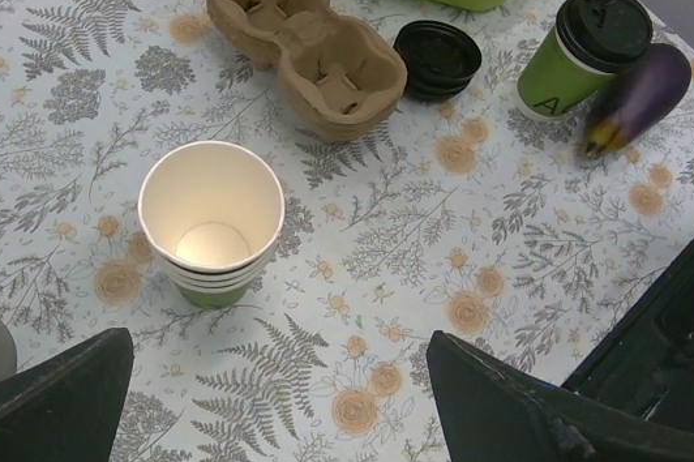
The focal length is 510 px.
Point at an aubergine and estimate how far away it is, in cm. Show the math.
Location: (643, 94)
Edge pixels: (584, 149), (685, 56)
Size in the image = sqrt((685 - 584)^2 + (149 - 56)^2) = 137 px
True size: about 13.5 cm
Depth = focal length * true size / size in the image = 510 * 13.5 / 137 = 50.3 cm
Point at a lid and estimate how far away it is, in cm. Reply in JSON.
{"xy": [603, 25], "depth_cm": 46.3}
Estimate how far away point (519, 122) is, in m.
0.56
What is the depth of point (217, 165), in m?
0.34
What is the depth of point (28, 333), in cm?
43.2
